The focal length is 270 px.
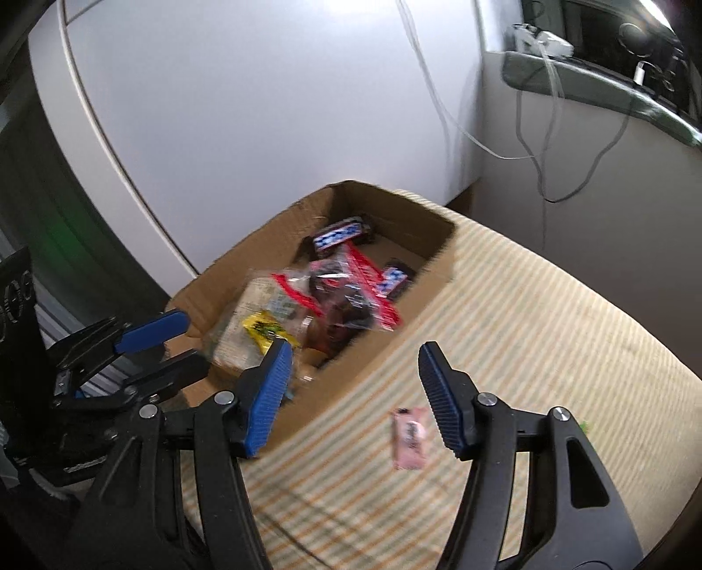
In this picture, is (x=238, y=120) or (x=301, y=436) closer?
(x=301, y=436)

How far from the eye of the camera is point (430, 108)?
370 millimetres

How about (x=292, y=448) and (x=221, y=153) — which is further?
(x=221, y=153)

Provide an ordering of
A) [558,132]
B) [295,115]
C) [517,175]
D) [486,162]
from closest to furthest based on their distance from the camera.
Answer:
[295,115]
[558,132]
[517,175]
[486,162]

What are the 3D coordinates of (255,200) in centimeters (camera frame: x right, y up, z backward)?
(-10.7, 8.5, -27.8)

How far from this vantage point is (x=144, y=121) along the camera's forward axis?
154mm

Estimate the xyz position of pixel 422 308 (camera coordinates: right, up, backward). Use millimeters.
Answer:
(63, -28, -235)

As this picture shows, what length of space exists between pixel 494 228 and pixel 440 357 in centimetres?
66.7

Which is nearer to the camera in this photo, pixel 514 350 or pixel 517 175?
pixel 514 350

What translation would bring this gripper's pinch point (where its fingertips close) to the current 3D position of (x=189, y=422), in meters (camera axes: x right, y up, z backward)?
(-0.052, -0.009, 0.066)

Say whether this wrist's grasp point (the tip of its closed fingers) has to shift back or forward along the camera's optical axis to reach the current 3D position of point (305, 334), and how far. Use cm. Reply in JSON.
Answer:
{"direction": "forward", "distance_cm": 8.2}

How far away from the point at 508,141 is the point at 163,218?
2.034 ft

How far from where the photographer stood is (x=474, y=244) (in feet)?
0.92

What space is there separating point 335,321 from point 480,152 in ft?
1.87

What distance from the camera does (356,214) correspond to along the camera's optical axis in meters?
0.33

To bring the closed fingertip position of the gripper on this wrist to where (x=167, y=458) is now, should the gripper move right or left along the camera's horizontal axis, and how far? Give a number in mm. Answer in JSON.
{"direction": "left", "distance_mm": 54}

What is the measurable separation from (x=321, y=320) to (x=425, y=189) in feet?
1.21

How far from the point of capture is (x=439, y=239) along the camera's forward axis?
245mm

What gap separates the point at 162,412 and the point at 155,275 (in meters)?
0.22

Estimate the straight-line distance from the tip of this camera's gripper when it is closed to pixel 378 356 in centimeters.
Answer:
9.9

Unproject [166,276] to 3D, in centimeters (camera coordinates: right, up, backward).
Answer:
(-19.6, 0.1, -23.8)

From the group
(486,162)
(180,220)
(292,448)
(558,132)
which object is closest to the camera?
(292,448)

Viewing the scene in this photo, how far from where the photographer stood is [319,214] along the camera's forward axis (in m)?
0.32

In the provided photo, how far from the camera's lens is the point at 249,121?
22.5cm

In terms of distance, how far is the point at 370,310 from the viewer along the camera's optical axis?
16.7 cm

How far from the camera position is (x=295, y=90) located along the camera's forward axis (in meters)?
0.23

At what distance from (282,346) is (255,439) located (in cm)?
4.9
